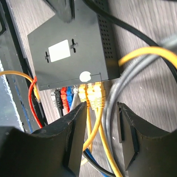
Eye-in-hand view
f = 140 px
- What's the approach distance from the fingertips to the switch at (70, 51)?
- roughly 7.6 cm
- What's the approach distance from the fingertips to the white label at (59, 50)?
- roughly 8.9 cm
- Determine whether the gripper is lined up with the white label at (59, 50) to a tolerance of 2.7 cm. (Y/N)
- N
- In this picture, the switch at (70, 51) is left of the gripper or right?
- left
